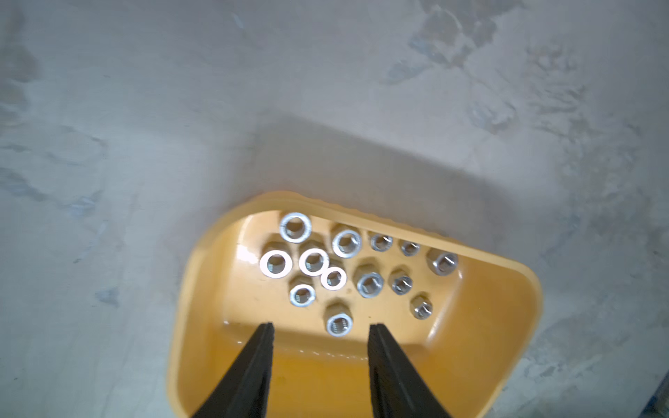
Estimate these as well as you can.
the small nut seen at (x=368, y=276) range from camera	19.7 centimetres
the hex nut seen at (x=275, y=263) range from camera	19.0 centimetres
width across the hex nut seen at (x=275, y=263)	2.5 centimetres
